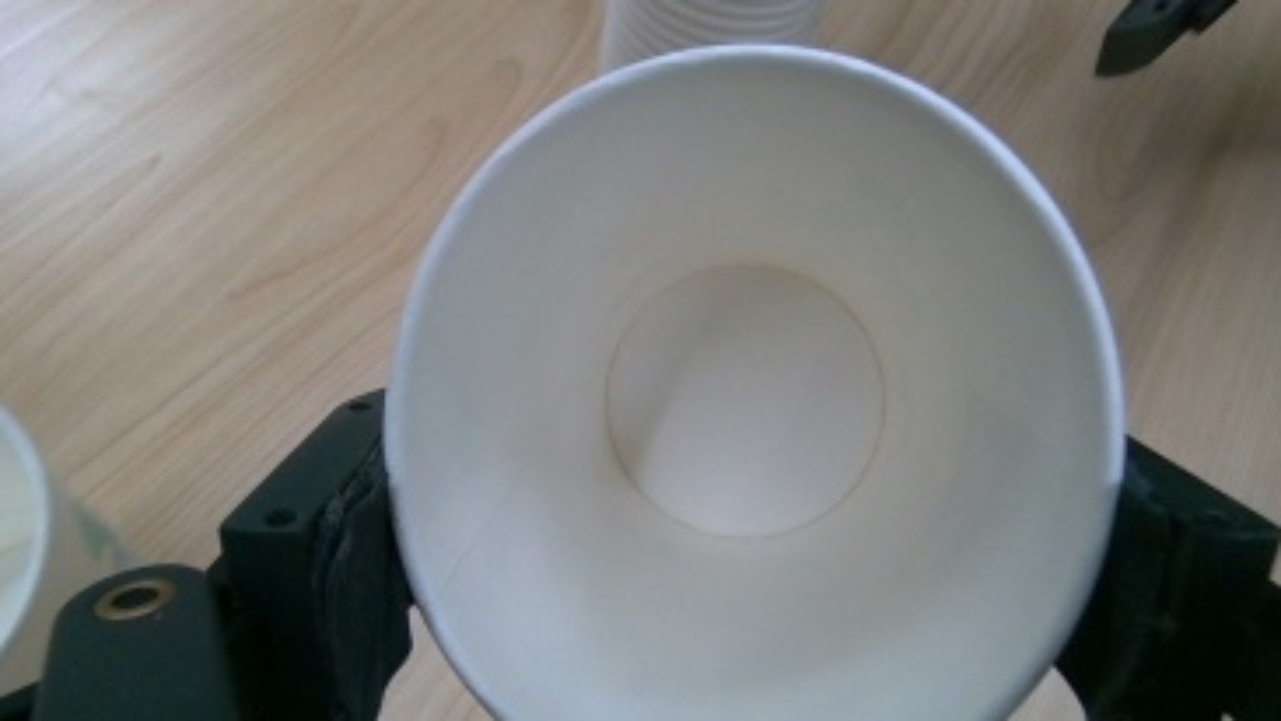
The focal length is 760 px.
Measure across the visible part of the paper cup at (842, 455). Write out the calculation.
Actual span ≈ 7.5 cm
Edge pixels: (402, 345), (1108, 522)
Apparent span = √((1108 - 402)² + (522 - 345)²) = 728 px
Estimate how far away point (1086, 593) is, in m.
0.076
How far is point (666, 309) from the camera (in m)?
0.122
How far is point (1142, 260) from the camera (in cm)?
29.7
